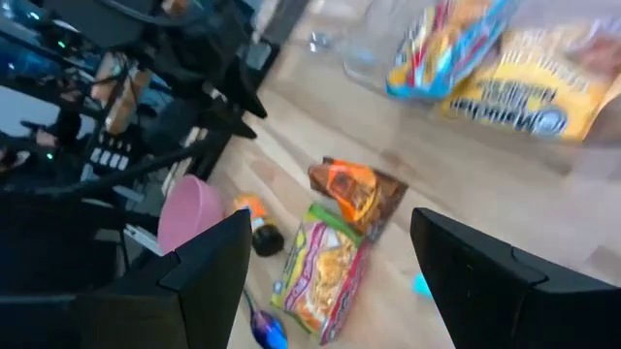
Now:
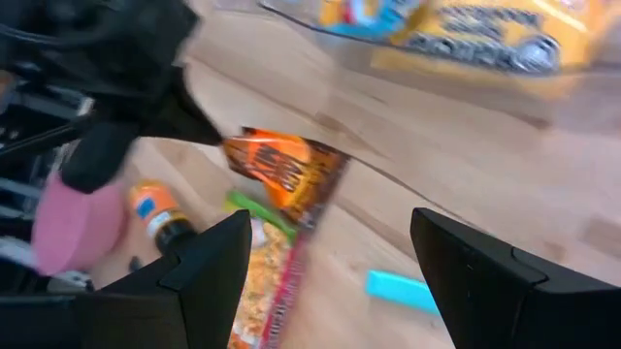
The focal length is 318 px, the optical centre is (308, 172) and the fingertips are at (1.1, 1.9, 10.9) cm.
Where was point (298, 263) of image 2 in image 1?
[361, 264]
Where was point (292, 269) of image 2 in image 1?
[357, 269]
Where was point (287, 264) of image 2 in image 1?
[353, 264]
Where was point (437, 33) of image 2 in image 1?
[475, 98]
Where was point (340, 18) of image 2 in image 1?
[405, 82]
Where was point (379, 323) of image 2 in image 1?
[423, 317]
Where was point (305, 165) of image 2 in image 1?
[371, 189]
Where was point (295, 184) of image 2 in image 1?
[363, 204]
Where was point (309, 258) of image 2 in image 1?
[370, 261]
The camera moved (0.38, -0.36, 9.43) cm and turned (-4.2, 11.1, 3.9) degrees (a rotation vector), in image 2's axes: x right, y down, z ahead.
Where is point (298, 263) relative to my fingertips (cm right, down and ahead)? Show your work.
Match in image 1: (361, 264)
Lens distortion: small
Without the rotation = (361, 264) rotated by (4.2, -11.1, -3.9) degrees = (304, 236)
Parallax in y = 236 - 263 = -27 px
Pixels from centre = 236 - 172 = 64 px
Depth = (focal length * move down - pixels from centre * move ahead) / parallax = (318 * (-0.36) - 64 * 9.43) / (-27) = (-114.48 - 603.52) / (-27) = -718 / (-27) = 26.6 cm
Right of the camera = (x - centre x) * depth / focal length = (298 - 308) * 26.6 / 318 = -0.8 cm
Down from the camera = (y - centre y) * depth / focal length = (263 - 172) * 26.6 / 318 = 7.6 cm
From the fingertips = (right, down, depth) - fingertips = (-0.8, 7.6, 26.6) - (1.1, 1.9, 10.9) = (-1.9, 5.7, 15.7) cm
Between the fingers? no
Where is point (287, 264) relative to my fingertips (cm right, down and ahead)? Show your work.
Match in image 1: (353, 264)
Lens distortion: small
Without the rotation = (353, 264) rotated by (4.2, -11.1, -3.9) degrees = (296, 237)
Parallax in y = 237 - 264 = -27 px
Pixels from centre = 237 - 172 = 65 px
Depth = (focal length * move down - pixels from centre * move ahead) / parallax = (318 * (-0.36) - 65 * 9.43) / (-27) = (-114.48 - 612.95) / (-27) = -727.43 / (-27) = 26.9 cm
Right of the camera = (x - centre x) * depth / focal length = (287 - 308) * 26.9 / 318 = -1.8 cm
Down from the camera = (y - centre y) * depth / focal length = (264 - 172) * 26.9 / 318 = 7.8 cm
From the fingertips = (right, down, depth) - fingertips = (-1.8, 7.8, 26.9) - (1.1, 1.9, 10.9) = (-2.9, 5.9, 16.0) cm
Between the fingers? no
